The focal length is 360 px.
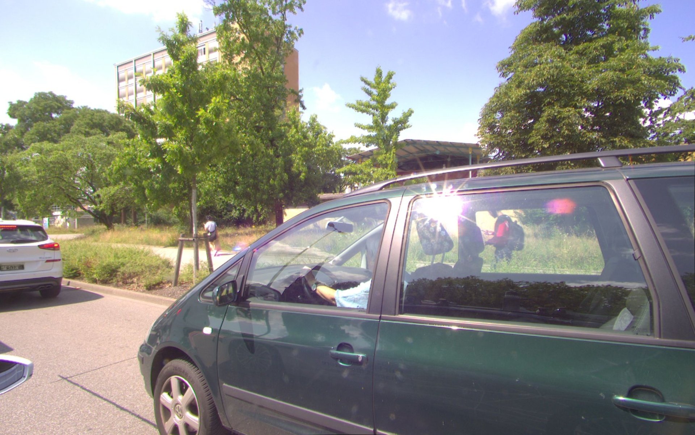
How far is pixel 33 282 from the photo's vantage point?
6.88 meters

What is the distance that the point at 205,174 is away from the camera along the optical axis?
886cm

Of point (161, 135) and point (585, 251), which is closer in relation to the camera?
point (585, 251)

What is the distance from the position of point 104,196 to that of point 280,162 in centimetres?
1609

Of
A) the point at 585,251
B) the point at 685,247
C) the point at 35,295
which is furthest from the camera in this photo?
the point at 35,295

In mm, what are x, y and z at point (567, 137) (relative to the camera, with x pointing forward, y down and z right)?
(12278, -2863, 7590)

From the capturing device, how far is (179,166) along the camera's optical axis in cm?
723

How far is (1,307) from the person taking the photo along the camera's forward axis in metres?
6.71

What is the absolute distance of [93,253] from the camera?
32.5 feet

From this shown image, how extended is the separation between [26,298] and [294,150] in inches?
548

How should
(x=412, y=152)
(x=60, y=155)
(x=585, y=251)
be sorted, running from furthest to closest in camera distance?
(x=412, y=152)
(x=60, y=155)
(x=585, y=251)

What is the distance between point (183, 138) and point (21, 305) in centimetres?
439

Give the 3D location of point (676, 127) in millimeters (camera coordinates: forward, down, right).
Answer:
(15976, -4186, 14784)

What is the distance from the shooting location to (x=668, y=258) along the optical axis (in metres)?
1.14

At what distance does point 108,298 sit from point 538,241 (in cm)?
863

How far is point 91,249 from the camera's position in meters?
10.6

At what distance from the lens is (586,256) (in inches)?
53.3

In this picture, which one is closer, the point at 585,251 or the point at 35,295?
the point at 585,251

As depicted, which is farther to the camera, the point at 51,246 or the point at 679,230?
the point at 51,246

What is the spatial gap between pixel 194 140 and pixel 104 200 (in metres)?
23.3

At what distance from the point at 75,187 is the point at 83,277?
22.8 metres

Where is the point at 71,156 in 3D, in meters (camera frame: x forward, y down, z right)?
(25.93, -4.72, -20.19)

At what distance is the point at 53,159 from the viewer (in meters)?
25.2
